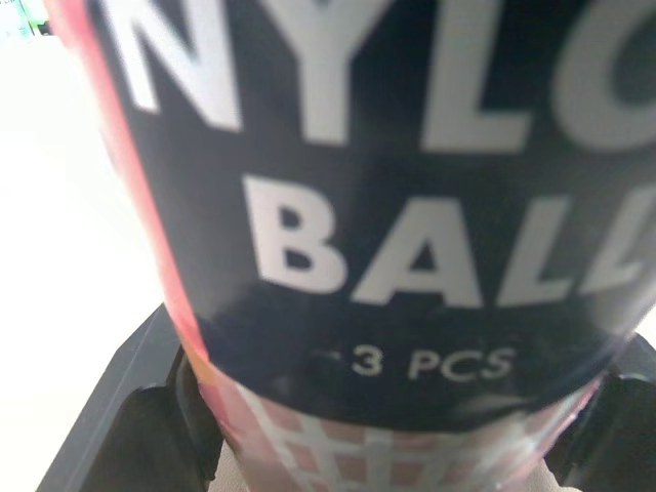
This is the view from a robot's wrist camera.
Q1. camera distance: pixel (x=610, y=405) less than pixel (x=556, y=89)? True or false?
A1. false

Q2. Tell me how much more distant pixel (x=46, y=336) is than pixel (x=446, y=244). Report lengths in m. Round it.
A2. 0.08

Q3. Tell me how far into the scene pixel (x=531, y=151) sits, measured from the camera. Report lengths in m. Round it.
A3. 0.04

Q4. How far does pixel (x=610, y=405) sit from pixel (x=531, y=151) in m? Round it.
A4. 0.05

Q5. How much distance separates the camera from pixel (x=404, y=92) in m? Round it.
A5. 0.03

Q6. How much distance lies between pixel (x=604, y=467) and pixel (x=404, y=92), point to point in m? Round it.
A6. 0.07

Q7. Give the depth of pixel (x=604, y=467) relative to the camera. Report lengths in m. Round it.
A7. 0.06

